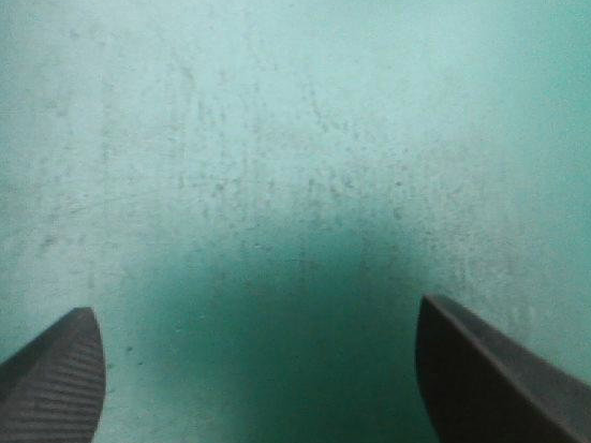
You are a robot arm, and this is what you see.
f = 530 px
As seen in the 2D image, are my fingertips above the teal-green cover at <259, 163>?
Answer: No.
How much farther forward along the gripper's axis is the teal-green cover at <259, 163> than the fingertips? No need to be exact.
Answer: 10in.
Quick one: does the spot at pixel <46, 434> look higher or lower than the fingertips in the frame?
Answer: Lower.
